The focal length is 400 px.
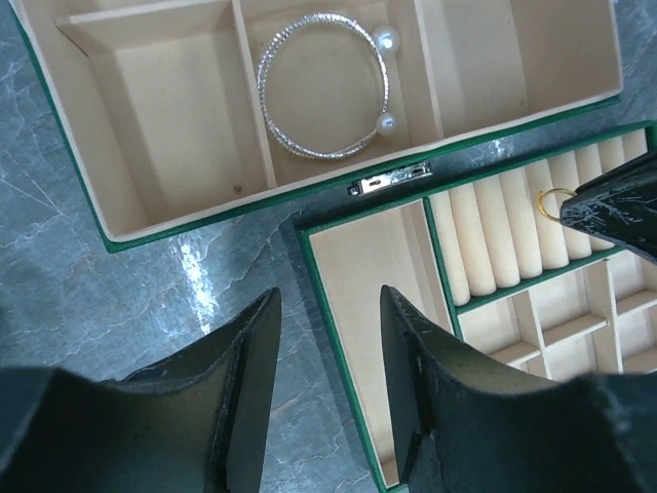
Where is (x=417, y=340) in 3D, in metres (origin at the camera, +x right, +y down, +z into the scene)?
(0.019, 0.022, 0.095)

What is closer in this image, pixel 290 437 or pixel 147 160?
pixel 147 160

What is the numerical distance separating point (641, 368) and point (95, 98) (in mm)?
360

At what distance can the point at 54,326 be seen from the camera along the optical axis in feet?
0.649

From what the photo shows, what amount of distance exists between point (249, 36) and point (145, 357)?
0.559 ft

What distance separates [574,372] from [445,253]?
0.444 feet

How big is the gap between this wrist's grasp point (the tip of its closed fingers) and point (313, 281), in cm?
5.7

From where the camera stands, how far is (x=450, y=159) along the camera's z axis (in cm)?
22.6

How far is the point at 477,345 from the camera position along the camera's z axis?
241 millimetres

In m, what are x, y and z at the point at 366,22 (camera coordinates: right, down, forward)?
(0.016, -0.115, 0.203)

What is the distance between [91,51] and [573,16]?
22.2 centimetres

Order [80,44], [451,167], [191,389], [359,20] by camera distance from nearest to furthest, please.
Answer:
[191,389] < [80,44] < [359,20] < [451,167]

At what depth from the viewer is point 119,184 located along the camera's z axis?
17.0 cm

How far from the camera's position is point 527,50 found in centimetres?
22.1

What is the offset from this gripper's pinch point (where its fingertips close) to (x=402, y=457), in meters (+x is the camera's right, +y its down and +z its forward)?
(0.019, 0.035, -0.048)

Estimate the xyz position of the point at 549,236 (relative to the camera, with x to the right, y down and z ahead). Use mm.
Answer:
(122, -6, 227)

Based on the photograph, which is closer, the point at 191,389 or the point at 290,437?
the point at 191,389

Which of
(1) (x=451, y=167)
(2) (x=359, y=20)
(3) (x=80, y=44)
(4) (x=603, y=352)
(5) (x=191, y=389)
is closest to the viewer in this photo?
(5) (x=191, y=389)

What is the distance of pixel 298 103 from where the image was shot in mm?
204

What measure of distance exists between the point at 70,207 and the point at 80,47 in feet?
0.239

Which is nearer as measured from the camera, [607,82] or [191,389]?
[191,389]

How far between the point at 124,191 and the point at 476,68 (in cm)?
19.2

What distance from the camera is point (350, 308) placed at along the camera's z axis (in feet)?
0.733

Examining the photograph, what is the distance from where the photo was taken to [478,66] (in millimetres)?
222

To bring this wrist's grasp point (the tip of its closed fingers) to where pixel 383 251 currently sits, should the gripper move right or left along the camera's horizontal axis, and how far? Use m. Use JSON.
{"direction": "right", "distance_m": 0.029}

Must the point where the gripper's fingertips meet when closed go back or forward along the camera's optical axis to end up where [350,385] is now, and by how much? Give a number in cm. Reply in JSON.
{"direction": "forward", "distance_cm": 6.0}

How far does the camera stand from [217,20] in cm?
17.9
